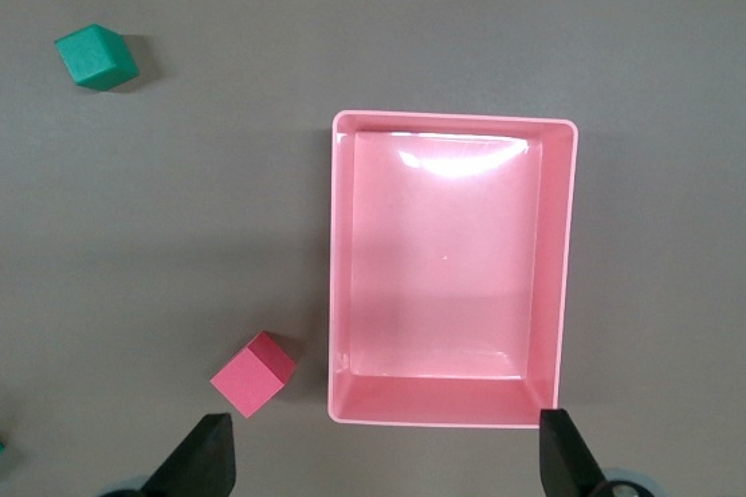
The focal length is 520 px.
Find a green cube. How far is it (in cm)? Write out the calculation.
Location: (98, 59)
Edges: (70, 71), (125, 43)
Span in the image = √((125 - 70)² + (71 - 43)²) = 62 px
True span ≈ 6.4 cm
Depth = focal length · true span / span in the image = 520 · 6.4 / 62 = 53.7 cm
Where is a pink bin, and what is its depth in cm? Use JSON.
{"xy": [452, 204], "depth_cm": 61.2}
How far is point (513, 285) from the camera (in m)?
0.626
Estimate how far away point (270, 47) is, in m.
0.589
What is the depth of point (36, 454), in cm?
65.1
